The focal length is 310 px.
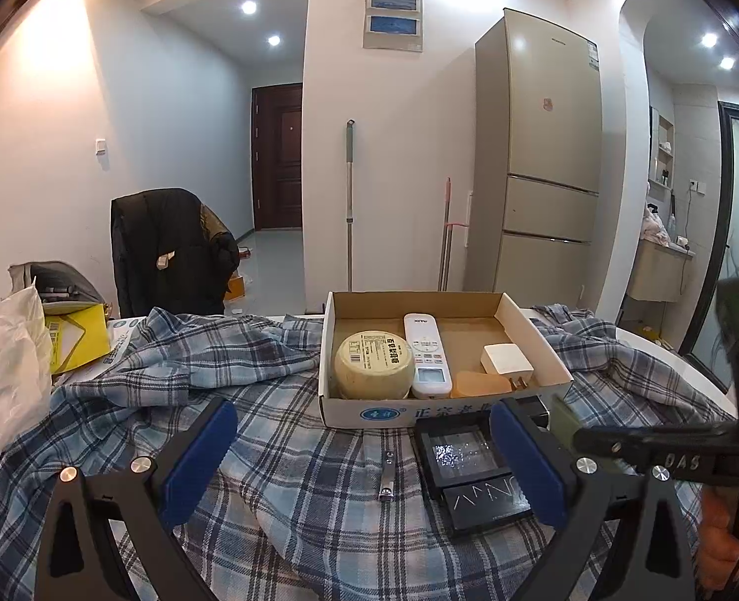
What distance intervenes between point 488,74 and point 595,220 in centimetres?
88.0

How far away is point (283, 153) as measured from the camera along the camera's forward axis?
12.309 feet

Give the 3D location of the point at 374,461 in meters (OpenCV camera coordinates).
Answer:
(0.004, 0.123, 0.212)

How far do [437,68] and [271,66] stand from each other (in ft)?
10.508

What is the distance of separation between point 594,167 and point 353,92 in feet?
4.136

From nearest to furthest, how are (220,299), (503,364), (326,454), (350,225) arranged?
(326,454) → (503,364) → (220,299) → (350,225)

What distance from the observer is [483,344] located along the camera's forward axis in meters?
0.357

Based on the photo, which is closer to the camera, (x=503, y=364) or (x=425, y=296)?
(x=503, y=364)

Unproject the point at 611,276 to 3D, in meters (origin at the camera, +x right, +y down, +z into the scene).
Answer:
(1.382, -0.152, 1.336)

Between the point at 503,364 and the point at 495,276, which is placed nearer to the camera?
the point at 503,364

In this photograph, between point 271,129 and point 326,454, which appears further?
point 271,129

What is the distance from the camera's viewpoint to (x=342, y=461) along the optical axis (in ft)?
0.697

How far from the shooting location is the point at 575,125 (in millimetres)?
958

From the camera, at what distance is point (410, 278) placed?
1.769m

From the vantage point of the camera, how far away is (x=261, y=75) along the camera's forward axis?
3245 mm

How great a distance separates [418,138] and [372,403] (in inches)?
61.99

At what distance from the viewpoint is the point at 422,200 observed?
159.3 cm

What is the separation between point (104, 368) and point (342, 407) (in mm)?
282

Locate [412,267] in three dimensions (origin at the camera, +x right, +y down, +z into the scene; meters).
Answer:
(0.247, -0.192, 1.740)

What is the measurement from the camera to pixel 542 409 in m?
0.222

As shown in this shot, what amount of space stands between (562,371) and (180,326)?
470 millimetres

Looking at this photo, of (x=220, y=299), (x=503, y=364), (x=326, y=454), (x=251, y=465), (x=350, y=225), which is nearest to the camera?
(x=251, y=465)

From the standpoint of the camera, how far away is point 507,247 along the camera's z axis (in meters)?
1.226
